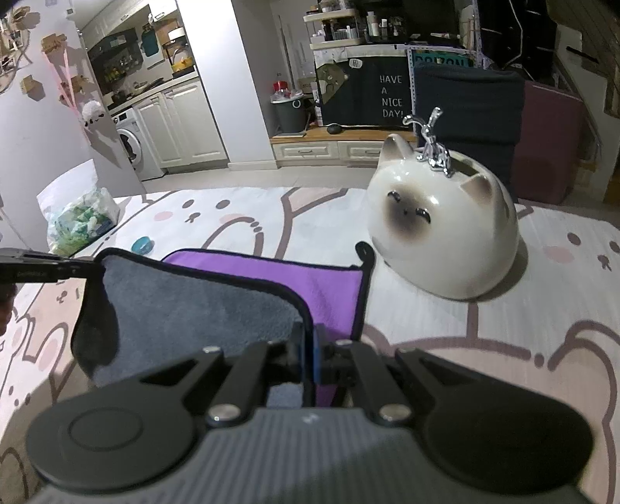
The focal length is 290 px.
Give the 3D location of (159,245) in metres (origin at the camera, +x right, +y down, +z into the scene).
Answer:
(-0.235, -0.028, 0.409)

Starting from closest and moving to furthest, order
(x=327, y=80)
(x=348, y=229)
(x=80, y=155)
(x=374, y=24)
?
(x=348, y=229) < (x=80, y=155) < (x=374, y=24) < (x=327, y=80)

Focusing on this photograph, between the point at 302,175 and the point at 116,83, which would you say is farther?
the point at 116,83

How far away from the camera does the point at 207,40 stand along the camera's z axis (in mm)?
1458

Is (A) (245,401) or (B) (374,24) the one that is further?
(B) (374,24)

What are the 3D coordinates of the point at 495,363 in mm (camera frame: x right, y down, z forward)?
(158, 85, 198)

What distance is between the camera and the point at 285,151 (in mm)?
2022

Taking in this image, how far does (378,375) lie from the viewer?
0.074 m

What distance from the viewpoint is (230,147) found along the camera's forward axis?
2.143m

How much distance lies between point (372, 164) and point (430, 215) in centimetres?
179.5

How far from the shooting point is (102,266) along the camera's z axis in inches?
8.91

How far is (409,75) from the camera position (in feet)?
4.566

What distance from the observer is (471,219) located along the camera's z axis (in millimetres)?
200

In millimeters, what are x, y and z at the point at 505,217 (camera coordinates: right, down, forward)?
(163, -39, 198)

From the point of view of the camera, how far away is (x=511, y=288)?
243 mm

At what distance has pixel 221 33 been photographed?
55.10 inches

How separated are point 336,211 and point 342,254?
0.080m

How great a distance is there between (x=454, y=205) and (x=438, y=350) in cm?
12.2

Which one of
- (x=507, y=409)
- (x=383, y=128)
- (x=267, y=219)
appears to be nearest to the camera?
(x=507, y=409)

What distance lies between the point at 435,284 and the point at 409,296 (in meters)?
0.031

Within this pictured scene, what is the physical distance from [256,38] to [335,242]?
6.588ft

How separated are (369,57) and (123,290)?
1.819 metres

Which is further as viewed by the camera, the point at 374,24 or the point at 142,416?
the point at 374,24
